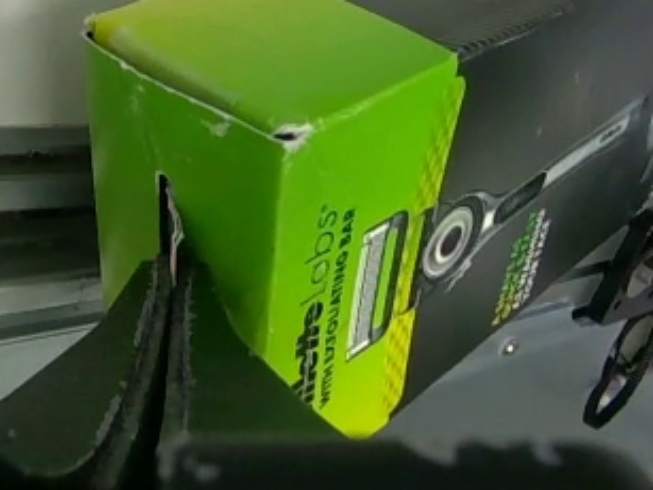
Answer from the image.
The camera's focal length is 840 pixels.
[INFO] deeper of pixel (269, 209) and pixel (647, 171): pixel (647, 171)
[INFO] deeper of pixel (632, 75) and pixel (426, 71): pixel (632, 75)
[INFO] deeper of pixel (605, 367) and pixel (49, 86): pixel (605, 367)
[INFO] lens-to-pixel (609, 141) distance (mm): 235
